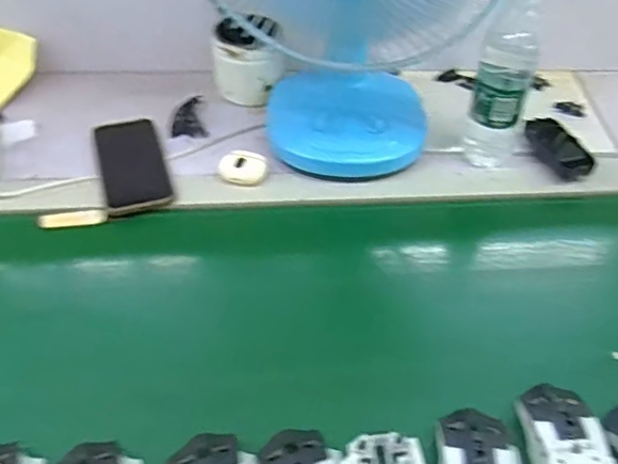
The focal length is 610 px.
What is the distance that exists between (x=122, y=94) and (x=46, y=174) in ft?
0.521

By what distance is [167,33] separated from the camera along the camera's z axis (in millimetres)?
851

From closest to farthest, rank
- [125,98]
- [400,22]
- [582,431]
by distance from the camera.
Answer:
[582,431] < [400,22] < [125,98]

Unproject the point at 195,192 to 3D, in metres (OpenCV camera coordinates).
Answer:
(-0.129, -0.045, 0.710)

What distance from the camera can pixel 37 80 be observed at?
843 millimetres

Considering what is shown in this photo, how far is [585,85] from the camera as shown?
0.884m

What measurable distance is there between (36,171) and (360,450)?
0.522 metres

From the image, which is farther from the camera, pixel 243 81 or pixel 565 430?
pixel 243 81

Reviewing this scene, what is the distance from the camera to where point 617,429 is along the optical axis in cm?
48.8

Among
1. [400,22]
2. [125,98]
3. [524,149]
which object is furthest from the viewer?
[125,98]

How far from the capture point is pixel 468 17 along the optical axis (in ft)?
1.941

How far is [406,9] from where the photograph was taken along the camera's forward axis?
0.602m

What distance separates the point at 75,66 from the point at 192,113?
0.166 m

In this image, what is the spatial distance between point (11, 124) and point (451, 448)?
26.15 inches

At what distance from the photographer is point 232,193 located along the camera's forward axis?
0.712 meters

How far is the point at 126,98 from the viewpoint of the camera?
2.762ft

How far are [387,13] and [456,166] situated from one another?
0.702 ft

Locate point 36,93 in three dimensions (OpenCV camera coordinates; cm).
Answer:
(-36.0, -18.5, 83.8)

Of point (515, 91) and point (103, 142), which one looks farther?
point (103, 142)

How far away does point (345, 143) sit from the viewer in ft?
2.322

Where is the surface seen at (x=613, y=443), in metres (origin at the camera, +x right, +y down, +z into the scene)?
(0.249, 0.172, 0.478)

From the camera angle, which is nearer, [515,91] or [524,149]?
[515,91]

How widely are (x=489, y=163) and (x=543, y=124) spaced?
92 mm
